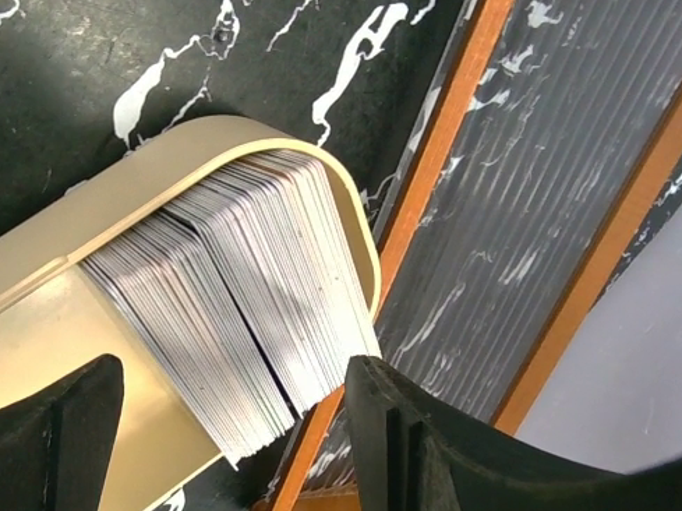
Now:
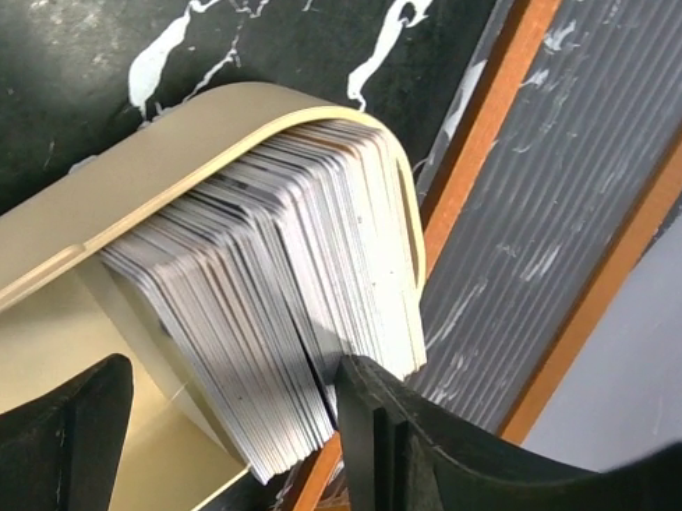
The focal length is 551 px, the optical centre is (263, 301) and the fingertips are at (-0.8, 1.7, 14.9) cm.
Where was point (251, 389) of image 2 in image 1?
[212, 380]
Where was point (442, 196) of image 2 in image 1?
[401, 209]
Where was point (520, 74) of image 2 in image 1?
[466, 99]
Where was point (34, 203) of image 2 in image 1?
[31, 222]
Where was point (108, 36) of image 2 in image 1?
[94, 82]
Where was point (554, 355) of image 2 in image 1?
[538, 355]
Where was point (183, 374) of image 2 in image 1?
[152, 367]
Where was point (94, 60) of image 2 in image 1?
[82, 102]
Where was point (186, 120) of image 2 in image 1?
[160, 150]
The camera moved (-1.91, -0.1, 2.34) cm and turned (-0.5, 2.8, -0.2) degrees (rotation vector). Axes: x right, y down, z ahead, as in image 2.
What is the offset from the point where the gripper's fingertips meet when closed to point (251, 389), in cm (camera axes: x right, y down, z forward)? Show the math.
Same point in image 1: (212, 380)
Lens distortion: small
Without the rotation = (212, 380) rotated by (0.5, -2.8, 0.2) degrees = (185, 375)
Shift in x = 185 - 251 = -66 px
Pixels from centre = 185 - 263 = -78 px
Depth = (focal length * move right - pixels from centre * move ahead) / shift = (551 * (-1.91) - (-78) * 2.34) / (-66) = (-1052.41 - (-182.52)) / (-66) = -869.89 / (-66) = 13.2 cm
Right of the camera = (x - centre x) * depth / focal length = (251 - 263) * 13.2 / 551 = -0.3 cm
Down from the camera = (y - centre y) * depth / focal length = (389 - 301) * 13.2 / 551 = 2.1 cm
Offset = (right, down, depth) - fingertips = (-0.3, 2.1, 13.2) - (-0.8, 1.7, 14.9) = (0.5, 0.4, -1.7) cm
Would the fingertips close on that exact spot? maybe
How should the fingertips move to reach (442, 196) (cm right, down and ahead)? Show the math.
Same point in image 1: (401, 209)
Lens distortion: small
Without the rotation = (401, 209) rotated by (0.5, -2.8, 0.2) degrees = (373, 206)
Shift in x = 373 - 442 = -69 px
Pixels from centre = 373 - 263 = 110 px
Depth = (focal length * move right - pixels from centre * move ahead) / shift = (551 * (-1.91) - 110 * 2.34) / (-69) = (-1052.41 - 257.4) / (-69) = -1309.81 / (-69) = 19.0 cm
Right of the camera = (x - centre x) * depth / focal length = (442 - 263) * 19.0 / 551 = 6.2 cm
Down from the camera = (y - centre y) * depth / focal length = (196 - 301) * 19.0 / 551 = -3.6 cm
Offset = (right, down, depth) - fingertips = (6.2, -3.6, 19.0) - (-0.8, 1.7, 14.9) = (7.0, -5.3, 4.1) cm
Would the fingertips close on that exact spot? no
